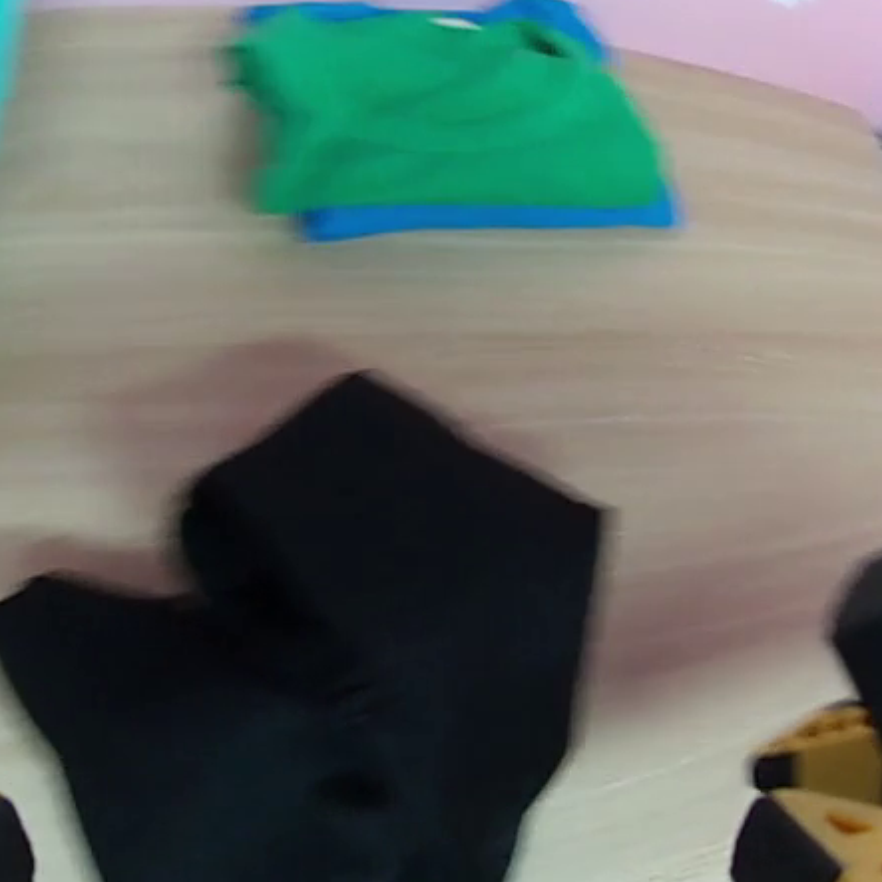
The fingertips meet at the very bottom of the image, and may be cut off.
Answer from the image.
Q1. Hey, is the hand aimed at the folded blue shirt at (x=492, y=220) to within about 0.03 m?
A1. no

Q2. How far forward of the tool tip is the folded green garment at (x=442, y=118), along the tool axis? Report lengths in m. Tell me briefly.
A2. Roughly 0.408 m.

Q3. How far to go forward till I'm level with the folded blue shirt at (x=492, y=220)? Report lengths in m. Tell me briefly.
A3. Roughly 0.419 m.

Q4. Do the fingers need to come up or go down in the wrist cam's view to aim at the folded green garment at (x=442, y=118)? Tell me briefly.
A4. Direction: up.

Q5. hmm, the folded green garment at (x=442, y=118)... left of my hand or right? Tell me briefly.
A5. Going by the photo, right.

